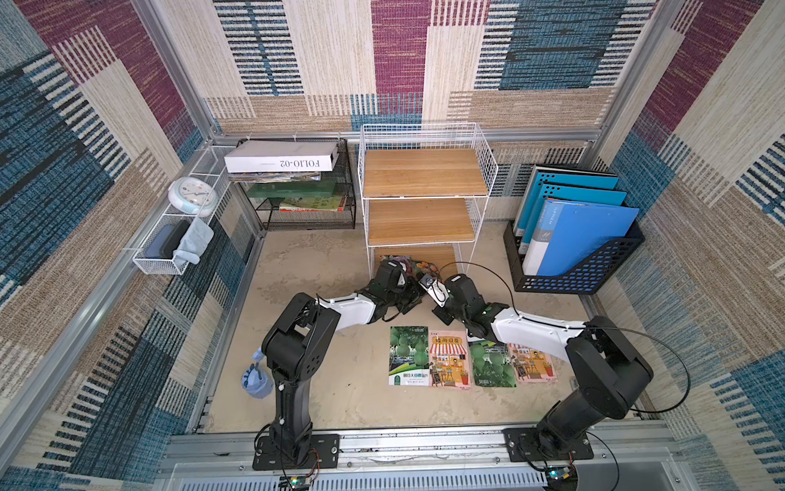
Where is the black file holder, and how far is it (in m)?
(588, 274), 0.940 m
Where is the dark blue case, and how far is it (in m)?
(167, 239), 0.663 m
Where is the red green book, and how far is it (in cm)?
(327, 203), 102.8 cm
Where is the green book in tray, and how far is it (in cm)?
(324, 188), 103.3 cm
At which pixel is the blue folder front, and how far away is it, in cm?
(567, 234), 88.9 cm
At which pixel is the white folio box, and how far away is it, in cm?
(252, 155), 80.8 cm
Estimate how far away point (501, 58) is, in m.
0.805
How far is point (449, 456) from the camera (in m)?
0.744
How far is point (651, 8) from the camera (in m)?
0.739
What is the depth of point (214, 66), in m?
0.806
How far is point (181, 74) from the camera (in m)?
0.796
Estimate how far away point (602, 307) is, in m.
1.012
